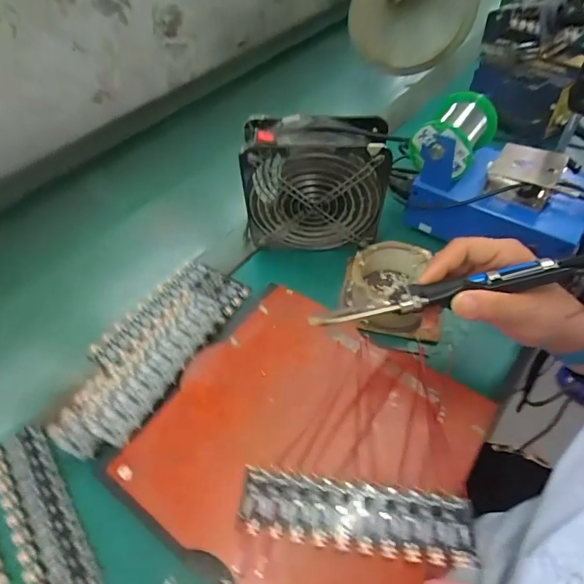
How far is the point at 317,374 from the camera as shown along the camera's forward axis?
36.1cm

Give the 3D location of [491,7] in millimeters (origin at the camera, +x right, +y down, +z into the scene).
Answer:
(394, -561, 795)

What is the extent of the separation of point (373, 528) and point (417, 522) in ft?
0.105

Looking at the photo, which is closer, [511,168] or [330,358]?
[330,358]

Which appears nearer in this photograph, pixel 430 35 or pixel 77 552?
pixel 77 552

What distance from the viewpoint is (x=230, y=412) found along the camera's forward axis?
0.340 meters

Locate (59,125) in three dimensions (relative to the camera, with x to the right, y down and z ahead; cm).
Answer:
(-39.6, -28.3, 68.7)

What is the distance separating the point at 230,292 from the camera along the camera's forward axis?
0.458m

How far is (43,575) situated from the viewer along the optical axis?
305 millimetres

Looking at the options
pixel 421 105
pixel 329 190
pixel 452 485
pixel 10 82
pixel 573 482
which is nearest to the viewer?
pixel 573 482

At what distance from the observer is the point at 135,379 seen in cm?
36.6

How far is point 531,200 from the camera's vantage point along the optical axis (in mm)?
437

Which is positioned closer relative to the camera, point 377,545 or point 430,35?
point 377,545

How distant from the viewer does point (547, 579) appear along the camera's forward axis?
0.758 feet

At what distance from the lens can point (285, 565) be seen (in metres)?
0.274

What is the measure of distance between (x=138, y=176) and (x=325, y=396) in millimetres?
470

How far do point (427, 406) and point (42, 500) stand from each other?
1.092ft

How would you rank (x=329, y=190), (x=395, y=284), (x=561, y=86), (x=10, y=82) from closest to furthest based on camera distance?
(x=329, y=190) < (x=395, y=284) < (x=561, y=86) < (x=10, y=82)

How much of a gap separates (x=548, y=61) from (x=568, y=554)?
61.0 centimetres

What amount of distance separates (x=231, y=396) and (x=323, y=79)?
73.7 cm

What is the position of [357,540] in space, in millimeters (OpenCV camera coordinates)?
(45, 171, 277)

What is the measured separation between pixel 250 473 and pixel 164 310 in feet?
0.660

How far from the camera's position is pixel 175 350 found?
1.280ft
